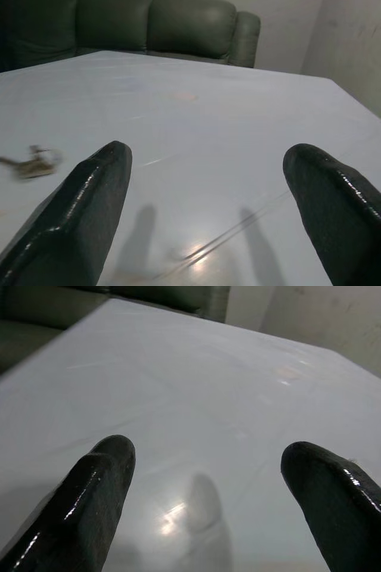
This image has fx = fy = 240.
Is pixel (118,115) at less than 80 cm from the camera? True or false? true
Can you tell how far the keys located at (33,164) is from the camera? Somewhere near 23.5 cm.
does pixel (355,145) exceed 28 cm in distance from the camera
True or false? true
